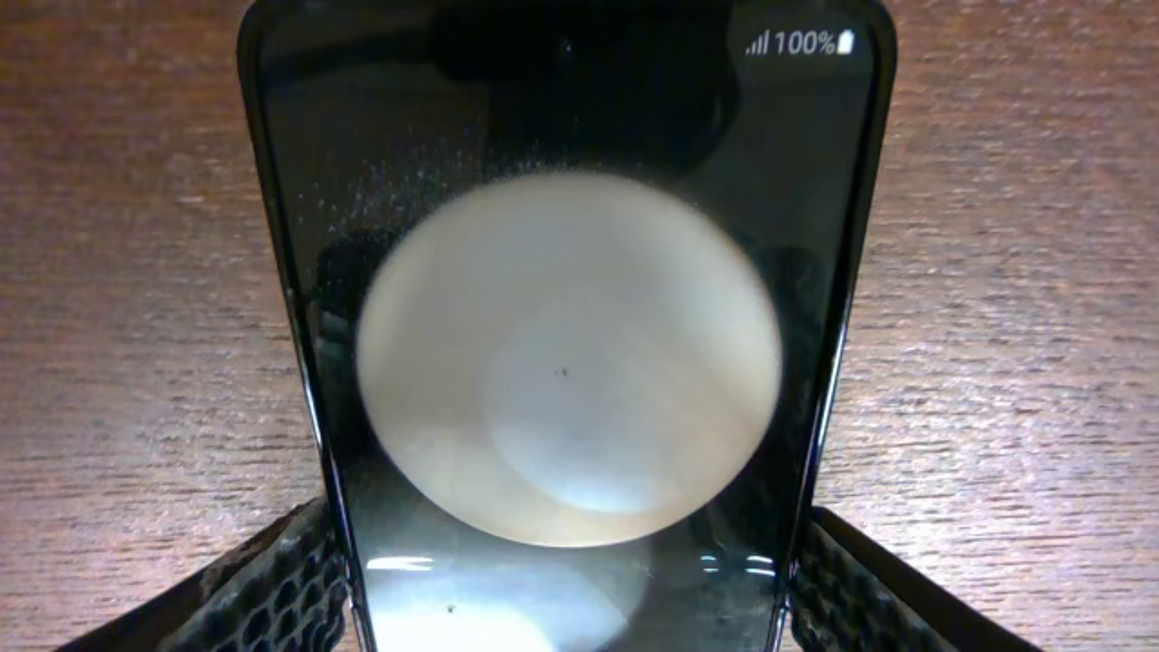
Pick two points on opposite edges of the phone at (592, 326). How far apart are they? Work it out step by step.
True span ≈ 7.3 cm
Edge pixels: (292, 326), (844, 326)
Span in the image = 844 − 292 = 552 px
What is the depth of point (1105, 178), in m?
0.077
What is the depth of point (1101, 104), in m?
0.073
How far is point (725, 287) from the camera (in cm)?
7.1
